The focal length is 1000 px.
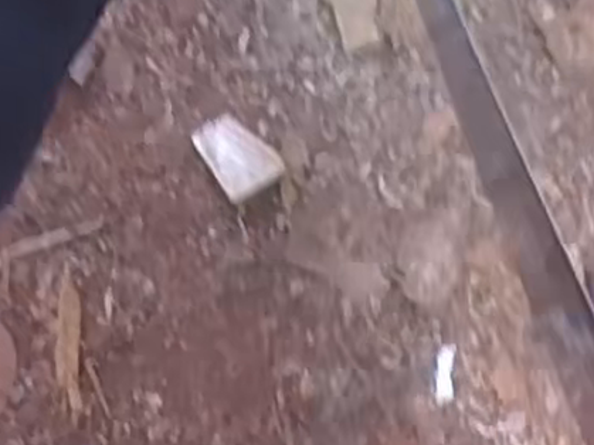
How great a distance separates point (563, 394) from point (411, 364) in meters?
0.06

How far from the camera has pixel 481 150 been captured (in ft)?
1.41

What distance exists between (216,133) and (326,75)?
0.177ft

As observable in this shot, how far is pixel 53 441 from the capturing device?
42.0cm

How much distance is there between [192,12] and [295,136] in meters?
0.07

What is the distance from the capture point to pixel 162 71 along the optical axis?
0.44 meters

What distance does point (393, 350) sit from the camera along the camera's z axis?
0.42 m

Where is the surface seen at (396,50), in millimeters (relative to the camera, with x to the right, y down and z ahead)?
(42, -74, 435)

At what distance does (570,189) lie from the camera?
1.410ft

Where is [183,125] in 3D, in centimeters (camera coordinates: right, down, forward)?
(-4.9, -4.2, 43.4)

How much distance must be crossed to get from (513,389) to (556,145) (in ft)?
0.34

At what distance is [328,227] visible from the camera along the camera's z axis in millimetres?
427

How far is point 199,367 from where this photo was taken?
1.394ft

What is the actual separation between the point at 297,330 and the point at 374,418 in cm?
4.9

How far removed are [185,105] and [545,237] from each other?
164 millimetres

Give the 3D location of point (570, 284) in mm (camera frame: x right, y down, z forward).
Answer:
(115, 26, 427)

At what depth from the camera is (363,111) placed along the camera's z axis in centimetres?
43.3

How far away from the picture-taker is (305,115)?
43.5 cm
